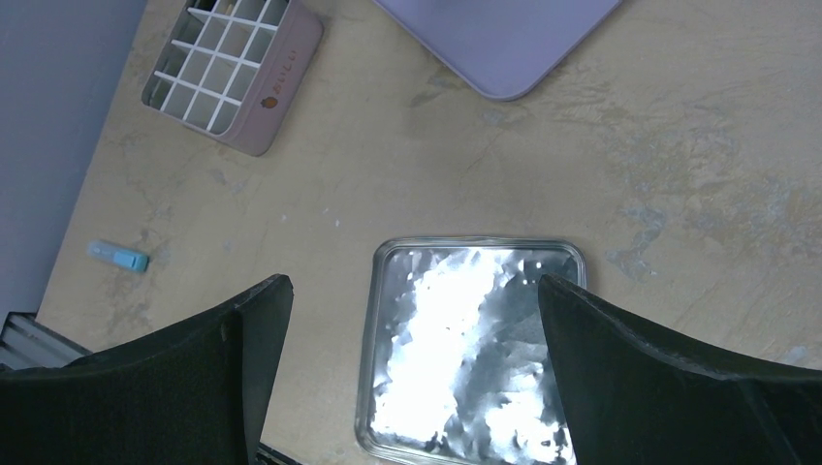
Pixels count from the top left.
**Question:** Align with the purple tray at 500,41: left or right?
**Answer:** right

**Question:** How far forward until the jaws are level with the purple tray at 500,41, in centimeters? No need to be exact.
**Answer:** 31 centimeters

